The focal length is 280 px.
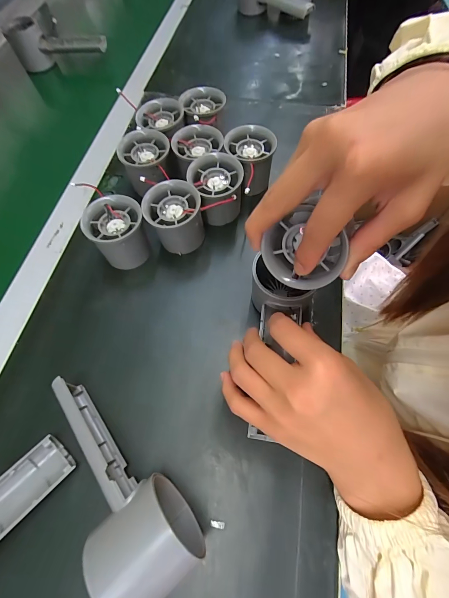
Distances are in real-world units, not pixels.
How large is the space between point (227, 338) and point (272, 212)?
13.4 centimetres

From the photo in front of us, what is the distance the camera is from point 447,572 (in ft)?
0.505

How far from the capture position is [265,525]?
0.208 meters

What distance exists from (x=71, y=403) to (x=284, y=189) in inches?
8.46

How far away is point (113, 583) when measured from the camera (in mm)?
155

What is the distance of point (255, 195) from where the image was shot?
341mm

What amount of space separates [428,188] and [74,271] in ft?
1.017

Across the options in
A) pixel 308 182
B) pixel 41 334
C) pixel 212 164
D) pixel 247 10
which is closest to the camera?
pixel 308 182

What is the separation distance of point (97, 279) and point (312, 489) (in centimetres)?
27.1

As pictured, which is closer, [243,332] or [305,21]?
[243,332]

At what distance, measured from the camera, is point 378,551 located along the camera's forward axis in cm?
16.5

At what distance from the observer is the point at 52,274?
305 millimetres

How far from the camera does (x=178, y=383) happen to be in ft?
0.821

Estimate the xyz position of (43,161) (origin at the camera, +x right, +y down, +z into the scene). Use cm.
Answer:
(-40.9, -31.2, 64.5)

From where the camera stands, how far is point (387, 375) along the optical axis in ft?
0.824

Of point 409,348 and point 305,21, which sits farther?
point 305,21

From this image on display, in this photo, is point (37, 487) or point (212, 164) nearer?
point (37, 487)

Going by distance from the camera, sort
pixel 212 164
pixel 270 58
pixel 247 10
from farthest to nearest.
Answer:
pixel 247 10
pixel 270 58
pixel 212 164

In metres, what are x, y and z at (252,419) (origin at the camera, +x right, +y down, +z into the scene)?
(0.019, 0.081, 0.190)

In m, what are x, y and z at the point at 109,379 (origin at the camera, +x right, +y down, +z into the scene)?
(-0.101, 0.071, 0.250)

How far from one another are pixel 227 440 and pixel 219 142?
300mm

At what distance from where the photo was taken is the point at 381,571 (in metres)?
0.165
